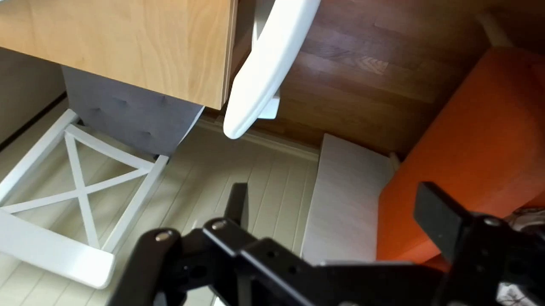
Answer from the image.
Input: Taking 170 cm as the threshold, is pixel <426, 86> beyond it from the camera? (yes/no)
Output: No.
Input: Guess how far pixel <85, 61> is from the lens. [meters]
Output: 0.548 m.
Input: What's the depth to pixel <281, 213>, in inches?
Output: 52.6 in.
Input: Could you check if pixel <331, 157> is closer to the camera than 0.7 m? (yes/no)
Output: No.
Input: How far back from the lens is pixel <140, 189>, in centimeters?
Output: 107.5 cm.
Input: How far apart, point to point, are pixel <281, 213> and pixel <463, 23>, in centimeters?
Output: 97.9 cm.
